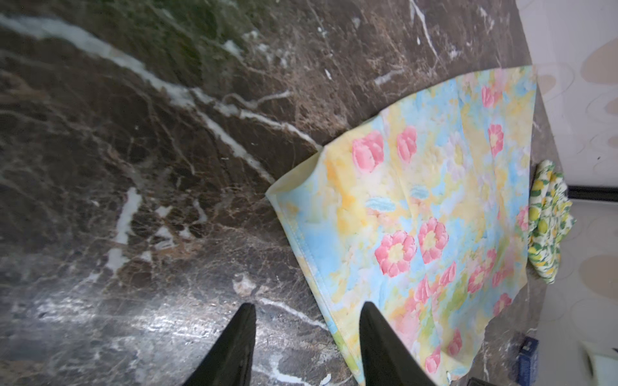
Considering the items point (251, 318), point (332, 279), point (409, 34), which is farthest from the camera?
point (409, 34)

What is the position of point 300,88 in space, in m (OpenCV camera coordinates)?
(-0.004, -0.068, 0.150)

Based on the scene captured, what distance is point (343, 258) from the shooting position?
16.5 centimetres

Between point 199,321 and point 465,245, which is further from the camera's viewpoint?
point 465,245

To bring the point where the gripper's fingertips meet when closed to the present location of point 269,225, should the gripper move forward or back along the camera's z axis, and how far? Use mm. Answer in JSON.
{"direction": "forward", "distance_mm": 54}

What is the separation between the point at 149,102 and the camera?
108 millimetres

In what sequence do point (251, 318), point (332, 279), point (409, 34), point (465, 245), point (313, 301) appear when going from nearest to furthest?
point (251, 318) → point (332, 279) → point (313, 301) → point (409, 34) → point (465, 245)

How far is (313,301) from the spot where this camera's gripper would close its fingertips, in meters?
0.086

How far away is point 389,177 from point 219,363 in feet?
0.573

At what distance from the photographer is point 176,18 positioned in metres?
0.110

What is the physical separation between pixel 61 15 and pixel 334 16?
0.495ft

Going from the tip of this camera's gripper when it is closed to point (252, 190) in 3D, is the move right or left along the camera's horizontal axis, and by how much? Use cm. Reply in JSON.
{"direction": "left", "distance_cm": 3.4}

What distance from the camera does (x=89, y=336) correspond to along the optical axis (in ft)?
0.339

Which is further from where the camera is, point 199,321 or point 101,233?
point 199,321

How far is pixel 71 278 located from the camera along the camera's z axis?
9.8cm

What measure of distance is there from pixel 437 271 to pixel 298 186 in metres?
0.206

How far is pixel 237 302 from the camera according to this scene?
140 millimetres

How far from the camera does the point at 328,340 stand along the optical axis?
186mm

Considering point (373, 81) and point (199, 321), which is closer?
point (199, 321)

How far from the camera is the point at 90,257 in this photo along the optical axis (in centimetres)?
10.1

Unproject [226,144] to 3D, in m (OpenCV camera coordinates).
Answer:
(-0.047, -0.027, 0.128)

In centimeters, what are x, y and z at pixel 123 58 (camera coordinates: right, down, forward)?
(-8.6, -5.9, 10.1)

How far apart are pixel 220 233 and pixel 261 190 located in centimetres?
3.5

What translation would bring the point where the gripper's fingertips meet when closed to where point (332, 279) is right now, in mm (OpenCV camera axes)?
(20, 6, 60)

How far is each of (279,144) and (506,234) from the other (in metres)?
0.383

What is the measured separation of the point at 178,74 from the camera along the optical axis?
0.370 ft

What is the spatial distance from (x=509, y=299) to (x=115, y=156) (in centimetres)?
55.2
